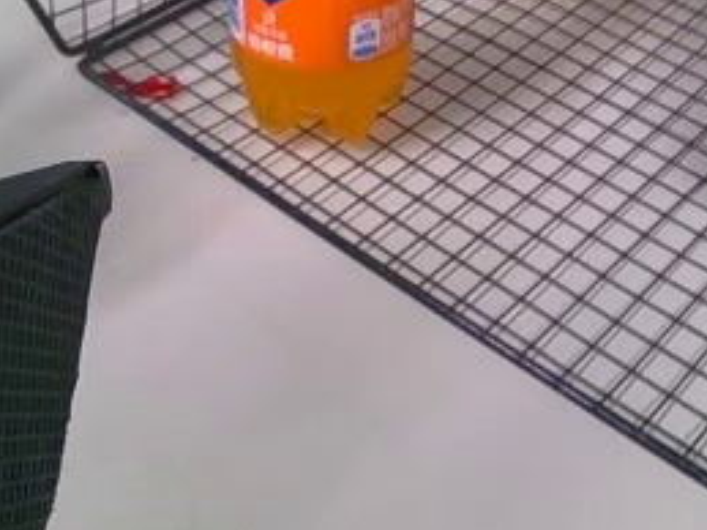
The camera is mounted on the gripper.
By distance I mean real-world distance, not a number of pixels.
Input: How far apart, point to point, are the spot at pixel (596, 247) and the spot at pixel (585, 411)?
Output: About 6.2 cm apart.
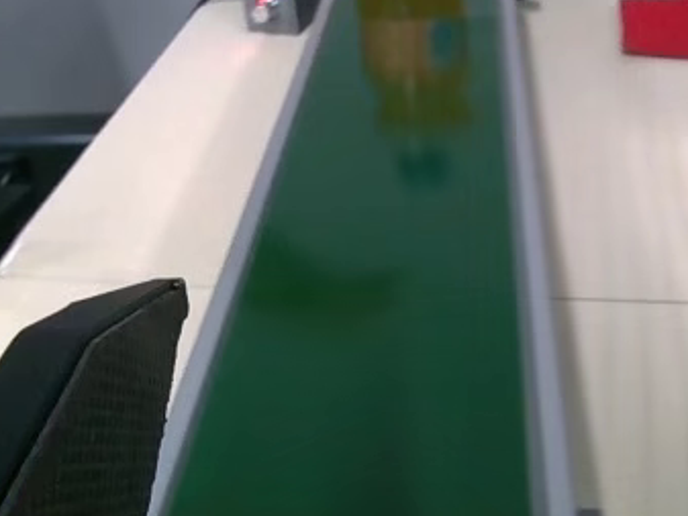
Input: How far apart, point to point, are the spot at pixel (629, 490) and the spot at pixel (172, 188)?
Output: About 28.2 cm apart.
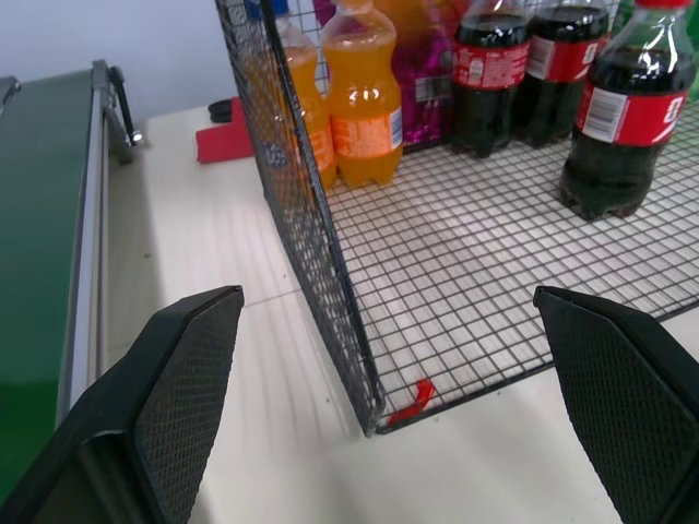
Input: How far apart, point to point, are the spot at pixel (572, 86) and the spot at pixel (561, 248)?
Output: About 16.2 cm apart.
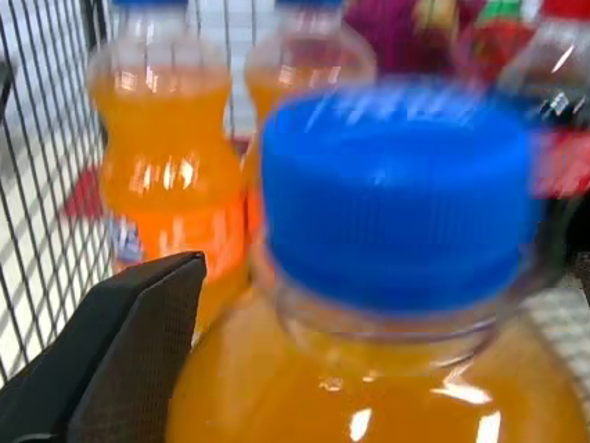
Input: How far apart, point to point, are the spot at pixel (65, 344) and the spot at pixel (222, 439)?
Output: About 2.3 cm apart.
